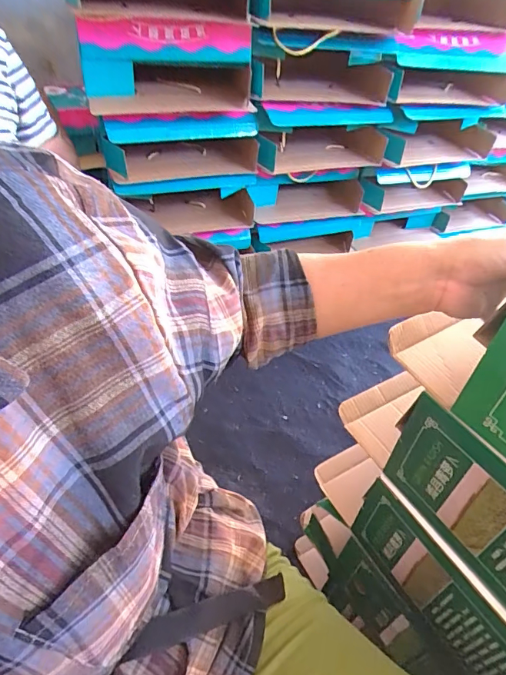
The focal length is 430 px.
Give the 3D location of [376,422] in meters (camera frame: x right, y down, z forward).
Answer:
(0.150, 0.103, 0.525)

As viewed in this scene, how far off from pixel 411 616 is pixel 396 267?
413mm

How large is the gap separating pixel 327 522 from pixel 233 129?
2.774ft

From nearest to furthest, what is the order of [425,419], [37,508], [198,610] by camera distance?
[37,508] → [198,610] → [425,419]

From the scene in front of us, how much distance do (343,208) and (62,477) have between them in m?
1.236

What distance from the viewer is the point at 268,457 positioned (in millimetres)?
959

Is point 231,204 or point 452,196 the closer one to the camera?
point 231,204

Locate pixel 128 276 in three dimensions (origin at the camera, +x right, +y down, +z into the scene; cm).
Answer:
(-5.8, -2.9, 20.3)

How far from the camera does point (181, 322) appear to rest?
247 mm

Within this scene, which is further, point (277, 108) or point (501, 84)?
point (501, 84)

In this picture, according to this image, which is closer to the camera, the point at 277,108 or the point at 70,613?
the point at 70,613

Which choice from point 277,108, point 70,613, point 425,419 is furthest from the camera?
point 277,108

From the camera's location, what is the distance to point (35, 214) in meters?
0.180

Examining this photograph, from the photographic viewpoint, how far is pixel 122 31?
83.2cm

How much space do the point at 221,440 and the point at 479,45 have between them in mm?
1153

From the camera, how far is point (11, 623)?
18.7cm

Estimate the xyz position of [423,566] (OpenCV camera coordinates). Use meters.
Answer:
(0.177, 0.238, 0.450)

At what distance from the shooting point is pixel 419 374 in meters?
0.389

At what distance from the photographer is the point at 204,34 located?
0.863m

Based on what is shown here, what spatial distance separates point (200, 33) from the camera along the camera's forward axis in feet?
2.821

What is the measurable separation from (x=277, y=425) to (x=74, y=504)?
2.760 feet

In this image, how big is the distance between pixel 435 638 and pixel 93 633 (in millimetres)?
409

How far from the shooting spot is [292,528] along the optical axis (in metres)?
0.855
